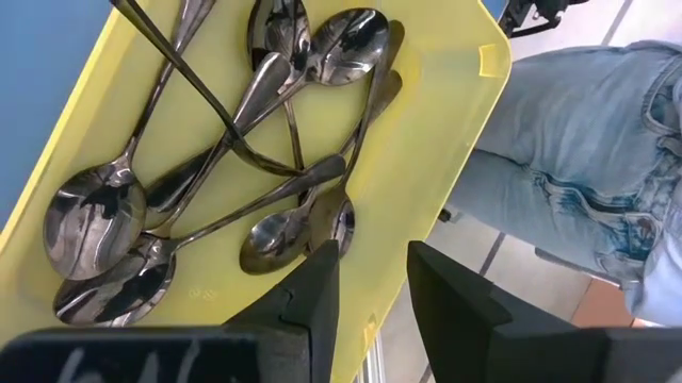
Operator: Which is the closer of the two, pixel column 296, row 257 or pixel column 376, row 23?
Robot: pixel column 376, row 23
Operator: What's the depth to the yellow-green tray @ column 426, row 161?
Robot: about 24.0 cm
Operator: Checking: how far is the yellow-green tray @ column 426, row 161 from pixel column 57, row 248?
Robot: about 20.9 cm
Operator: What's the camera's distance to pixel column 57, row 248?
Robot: about 14.7 cm
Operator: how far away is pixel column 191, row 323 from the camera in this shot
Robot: about 22.1 cm
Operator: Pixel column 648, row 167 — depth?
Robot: about 36.2 cm
